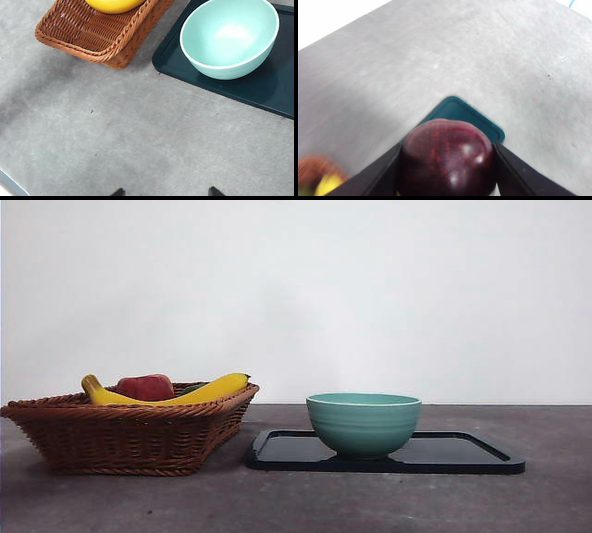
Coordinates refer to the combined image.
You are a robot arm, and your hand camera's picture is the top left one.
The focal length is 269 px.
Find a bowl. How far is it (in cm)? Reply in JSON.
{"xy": [231, 34], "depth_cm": 38.4}
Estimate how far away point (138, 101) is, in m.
0.406
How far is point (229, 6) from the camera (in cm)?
36.7
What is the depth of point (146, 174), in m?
0.349
